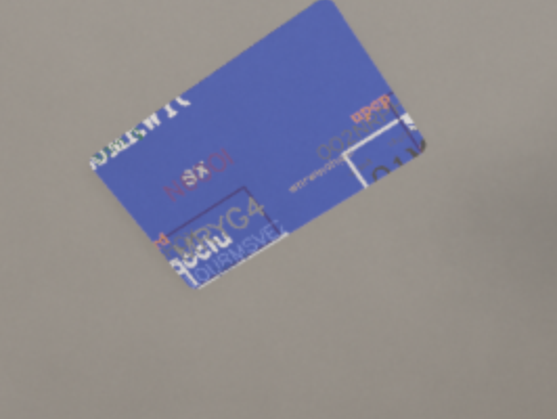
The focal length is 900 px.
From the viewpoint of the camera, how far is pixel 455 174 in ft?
0.875

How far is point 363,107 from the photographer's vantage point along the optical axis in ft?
0.846

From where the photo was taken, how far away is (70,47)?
25.3 centimetres

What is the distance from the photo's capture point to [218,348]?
29.3cm

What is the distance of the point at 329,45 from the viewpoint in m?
0.250

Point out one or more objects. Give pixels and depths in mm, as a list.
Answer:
- card (260,145): 263 mm

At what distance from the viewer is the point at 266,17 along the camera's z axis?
0.815 ft
